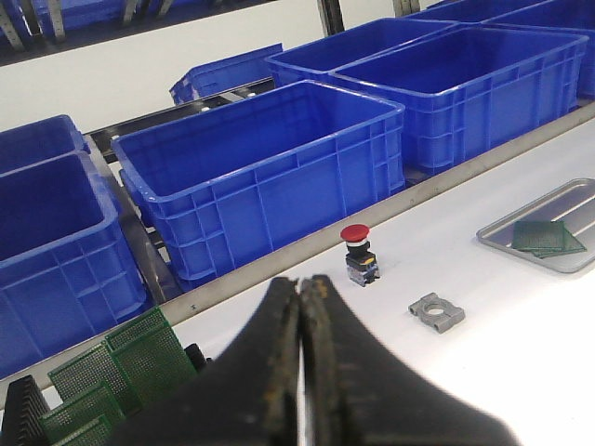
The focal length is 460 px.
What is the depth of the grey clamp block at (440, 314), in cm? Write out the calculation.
Actual span ≈ 5.0 cm
Edge pixels: (420, 300), (455, 324)
Span in pixels = √((455 − 420)² + (324 − 300)²) = 42 px
Distance from the camera = focal length × actual span / span in pixels = 460 × 5.0 / 42 = 54.8 cm
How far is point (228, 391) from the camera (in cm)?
6.4
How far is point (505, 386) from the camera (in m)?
0.423
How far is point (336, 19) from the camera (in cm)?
219.5
